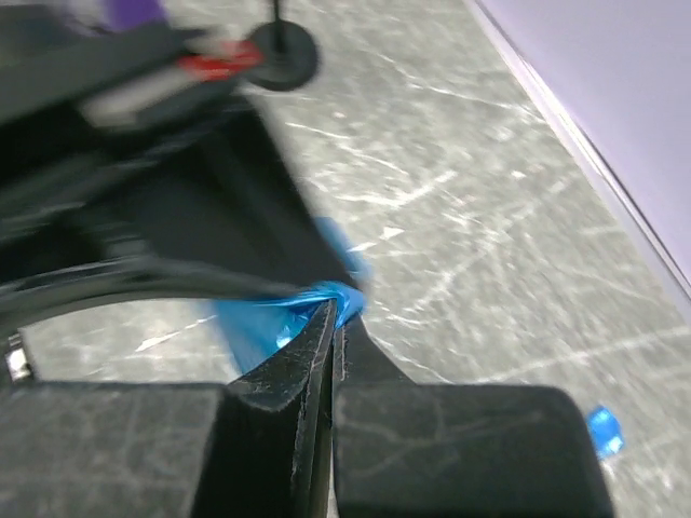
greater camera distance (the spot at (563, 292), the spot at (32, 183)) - the spot at (563, 292)
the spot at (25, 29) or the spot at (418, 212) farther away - the spot at (418, 212)
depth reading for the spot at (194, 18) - 59.3 cm
